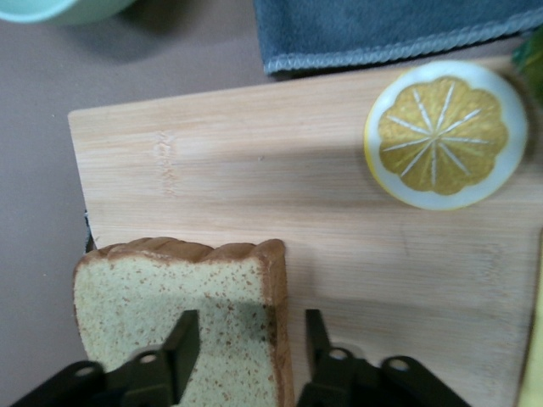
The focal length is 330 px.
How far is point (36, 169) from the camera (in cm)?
23.3
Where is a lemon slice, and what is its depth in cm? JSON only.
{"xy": [445, 132], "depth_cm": 12.9}
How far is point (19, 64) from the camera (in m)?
0.21
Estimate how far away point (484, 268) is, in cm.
13.8
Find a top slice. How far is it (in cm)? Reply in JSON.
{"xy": [170, 314], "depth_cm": 18.5}
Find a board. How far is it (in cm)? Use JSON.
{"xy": [339, 213], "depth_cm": 15.4}
